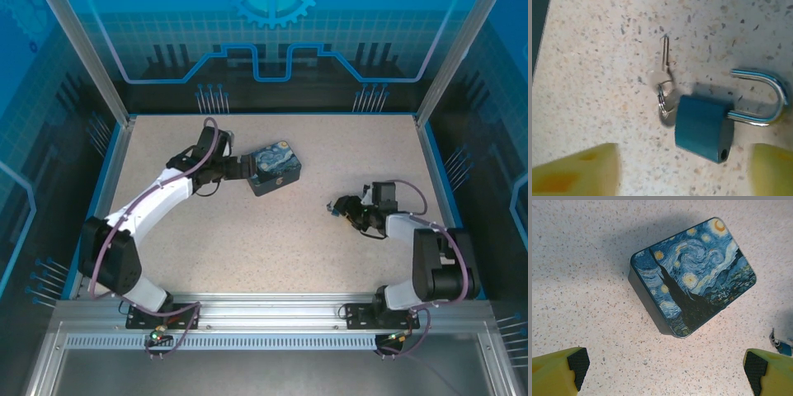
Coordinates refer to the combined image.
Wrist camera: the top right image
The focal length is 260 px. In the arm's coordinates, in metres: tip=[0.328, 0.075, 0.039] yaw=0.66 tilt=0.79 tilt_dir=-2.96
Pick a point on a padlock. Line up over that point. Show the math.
Padlock: at (703, 129)
Spot straight below the gripper: (711, 141)
Gap right in the picture ≈ -0.004 m
Gap up in the picture ≈ 0.004 m
Picture right, in the arm's axes = (cos(yaw), sin(yaw)) = (cos(0.66), sin(0.66)) = (0.790, 0.613)
Picture up, in the arm's axes = (-sin(yaw), cos(yaw)) = (-0.613, 0.790)
Move = gap right × picture right + gap up × picture up = -0.004 × (0.790, 0.613) + 0.004 × (-0.613, 0.790) = (-0.006, 0.001) m
New position = tip + move = (0.328, 0.075) + (-0.006, 0.001) = (0.322, 0.076) m
Distance to move = √((-0.006)² + 0.001²) = 0.006 m
Already lined up (within 0.02 m)? 0.006 < 0.02, so yes
